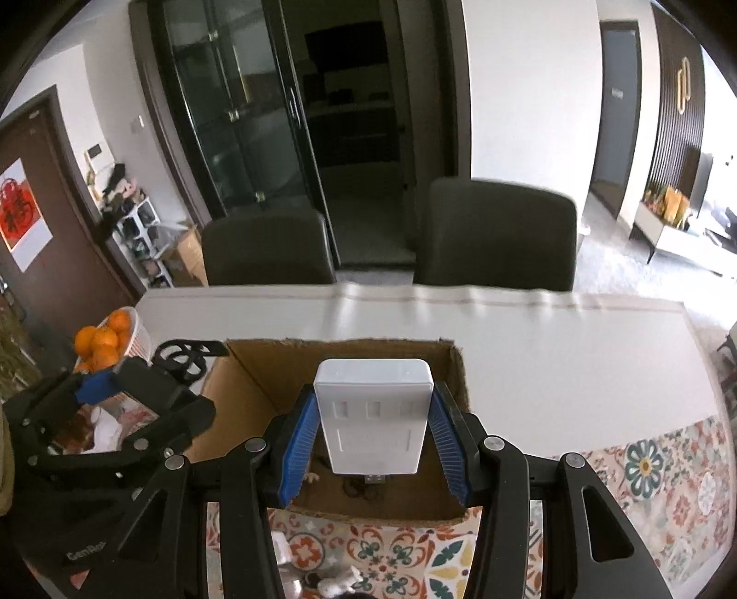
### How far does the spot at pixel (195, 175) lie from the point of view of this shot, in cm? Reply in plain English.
Seen from the camera, the spot at pixel (195, 175) lies at a depth of 129.1 centimetres.

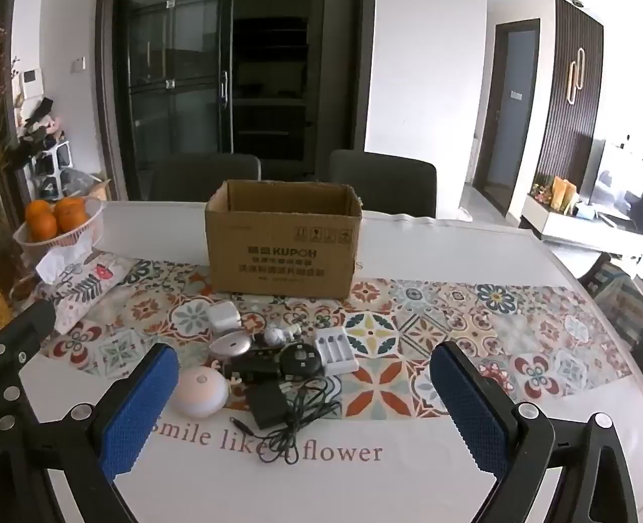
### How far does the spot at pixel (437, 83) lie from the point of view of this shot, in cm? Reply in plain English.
Seen from the camera, the spot at pixel (437, 83) lies at a depth of 132.5 centimetres.

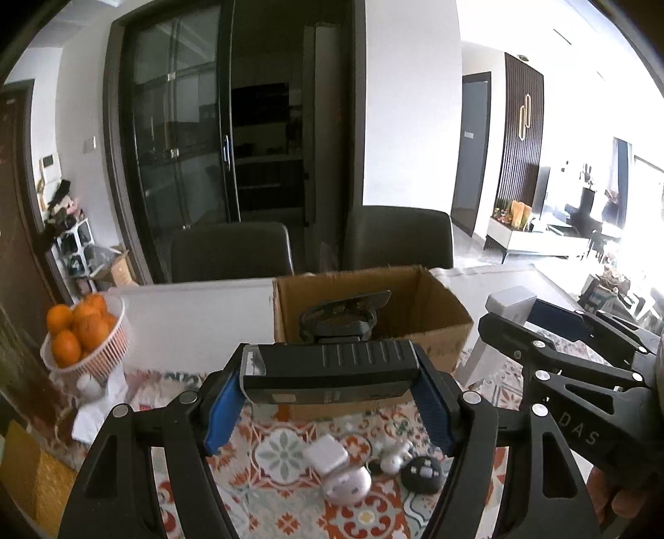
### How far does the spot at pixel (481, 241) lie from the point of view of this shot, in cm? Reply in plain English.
Seen from the camera, the spot at pixel (481, 241) lies at a depth of 262.5 centimetres.

